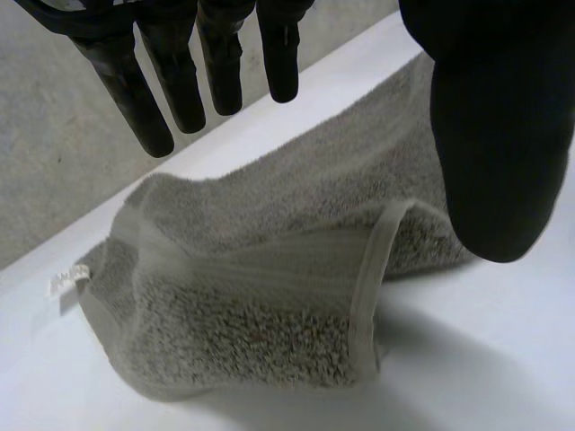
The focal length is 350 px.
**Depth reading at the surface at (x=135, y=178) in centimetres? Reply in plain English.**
It's 67.1 cm away.

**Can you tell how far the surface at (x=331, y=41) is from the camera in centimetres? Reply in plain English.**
83.6 cm or so.

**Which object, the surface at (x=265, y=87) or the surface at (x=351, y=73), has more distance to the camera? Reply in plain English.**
My answer is the surface at (x=265, y=87).

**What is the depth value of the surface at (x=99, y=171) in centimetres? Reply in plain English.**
It's 63.6 cm away.

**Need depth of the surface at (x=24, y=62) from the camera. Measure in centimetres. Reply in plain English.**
Somewhere near 54.9 cm.

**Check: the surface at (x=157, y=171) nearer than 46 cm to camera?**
nope

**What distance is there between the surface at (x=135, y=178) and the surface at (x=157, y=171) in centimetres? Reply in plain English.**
approx 5.2 cm

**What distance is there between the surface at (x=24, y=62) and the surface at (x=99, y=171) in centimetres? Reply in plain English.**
I'd say 19.5 cm.

